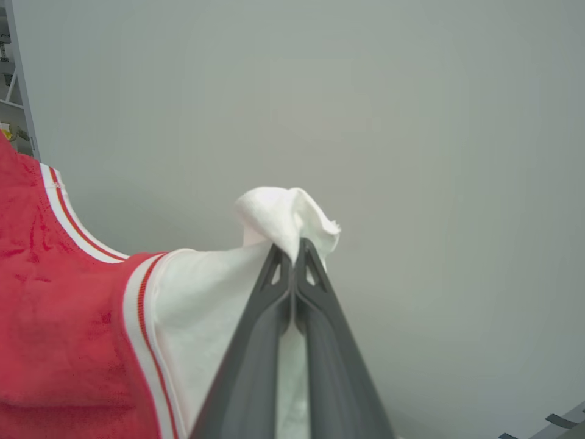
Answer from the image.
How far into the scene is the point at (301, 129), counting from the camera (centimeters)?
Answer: I'd estimate 41.7 centimeters.
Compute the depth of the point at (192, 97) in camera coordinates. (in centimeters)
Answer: The point at (192, 97) sits about 45.8 centimeters away.
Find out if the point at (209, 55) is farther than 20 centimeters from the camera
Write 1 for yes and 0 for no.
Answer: 1
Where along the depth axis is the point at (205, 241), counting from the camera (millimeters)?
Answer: Roughly 575 millimeters from the viewpoint.
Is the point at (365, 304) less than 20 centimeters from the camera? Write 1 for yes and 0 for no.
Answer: 0
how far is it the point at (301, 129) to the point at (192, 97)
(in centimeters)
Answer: roughly 18.5 centimeters
